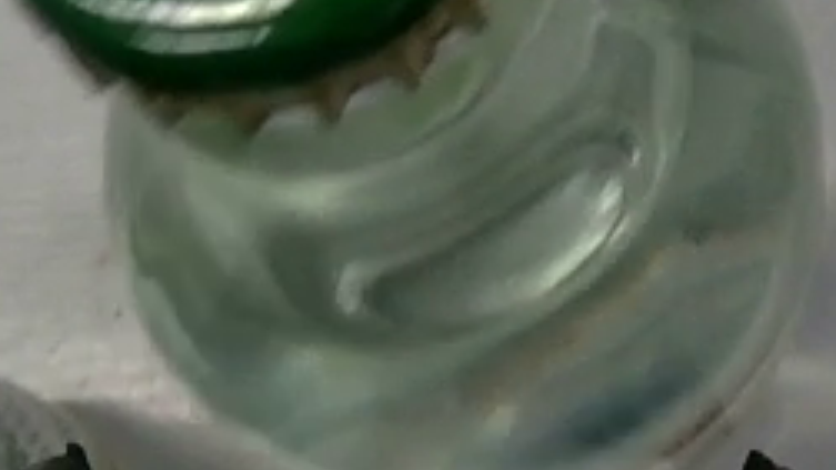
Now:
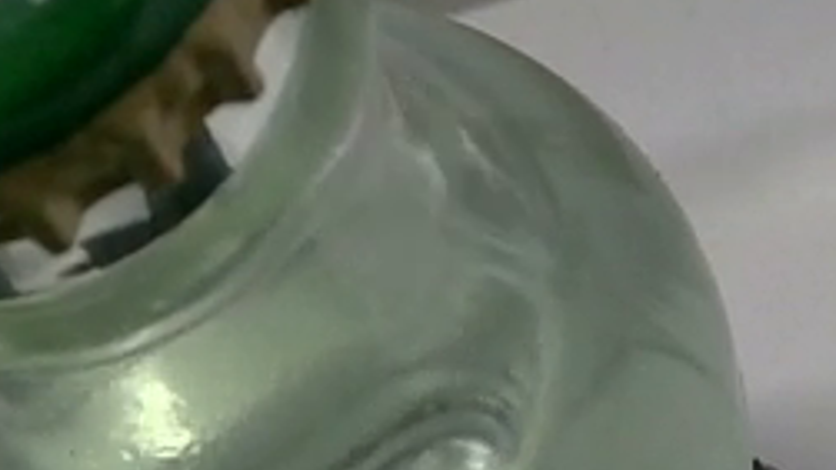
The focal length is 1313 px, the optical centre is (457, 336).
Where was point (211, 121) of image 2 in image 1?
moved
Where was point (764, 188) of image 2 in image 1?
out of view
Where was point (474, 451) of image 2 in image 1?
moved
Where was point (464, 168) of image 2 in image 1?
moved
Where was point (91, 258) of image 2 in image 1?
moved
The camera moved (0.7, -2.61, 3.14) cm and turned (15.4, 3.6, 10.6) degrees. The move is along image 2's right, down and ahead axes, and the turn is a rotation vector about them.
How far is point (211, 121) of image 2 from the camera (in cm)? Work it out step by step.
Match in image 1: it moved, so can't triangulate
Estimated depth ≈ 6.2 cm
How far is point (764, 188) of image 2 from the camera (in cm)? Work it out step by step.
Match in image 1: out of view, so can't triangulate
Estimated depth ≈ 21.8 cm
